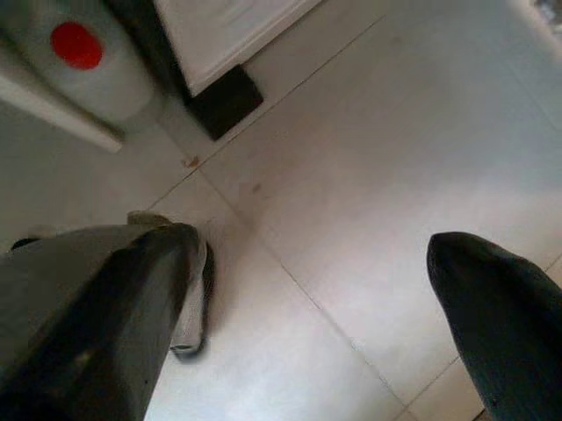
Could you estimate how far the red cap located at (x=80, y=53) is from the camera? 35.0 centimetres.
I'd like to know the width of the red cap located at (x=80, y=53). 3.8 centimetres.
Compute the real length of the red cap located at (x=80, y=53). 5.4 centimetres.
